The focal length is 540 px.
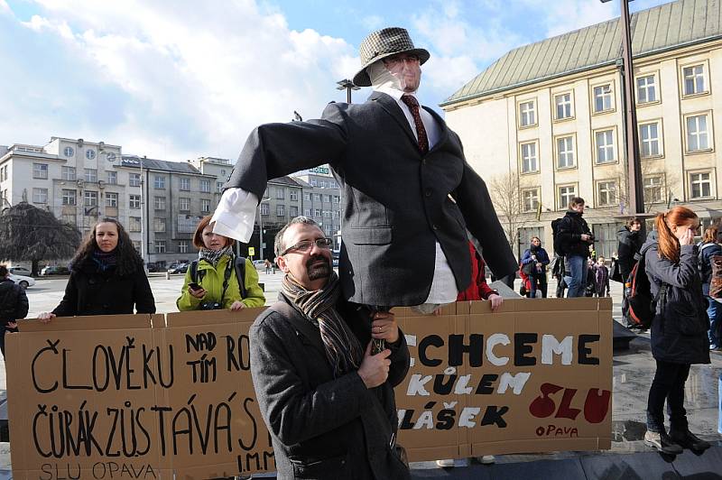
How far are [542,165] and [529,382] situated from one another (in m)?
42.0

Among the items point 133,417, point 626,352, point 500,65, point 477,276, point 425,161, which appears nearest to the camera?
point 425,161

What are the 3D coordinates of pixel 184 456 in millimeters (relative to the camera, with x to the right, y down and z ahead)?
(-1128, 1382, 3451)

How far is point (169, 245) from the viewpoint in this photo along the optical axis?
237ft

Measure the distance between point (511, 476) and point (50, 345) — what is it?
3.12m

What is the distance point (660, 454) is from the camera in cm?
365

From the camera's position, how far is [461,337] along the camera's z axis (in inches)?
145

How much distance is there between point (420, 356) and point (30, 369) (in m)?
2.55

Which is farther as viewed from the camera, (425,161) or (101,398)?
(101,398)

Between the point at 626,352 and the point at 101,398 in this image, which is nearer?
the point at 101,398

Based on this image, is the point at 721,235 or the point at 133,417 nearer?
the point at 133,417

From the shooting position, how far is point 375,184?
1.72 metres

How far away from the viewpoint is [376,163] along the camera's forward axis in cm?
174

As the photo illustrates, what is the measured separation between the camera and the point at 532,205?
4378cm

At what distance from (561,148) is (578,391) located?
41.8 metres

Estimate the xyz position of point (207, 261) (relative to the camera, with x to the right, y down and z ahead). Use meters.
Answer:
(-1.17, 0.16, 4.11)

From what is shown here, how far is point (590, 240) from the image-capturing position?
25.2ft

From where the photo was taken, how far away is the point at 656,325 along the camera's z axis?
3.97 m

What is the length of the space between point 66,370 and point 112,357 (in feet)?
1.00

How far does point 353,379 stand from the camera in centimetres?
177

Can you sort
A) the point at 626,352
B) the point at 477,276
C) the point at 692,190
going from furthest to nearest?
the point at 692,190 > the point at 626,352 > the point at 477,276

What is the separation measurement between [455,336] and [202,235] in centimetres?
203

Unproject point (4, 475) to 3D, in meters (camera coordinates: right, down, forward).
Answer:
(-2.37, 1.56, 3.59)
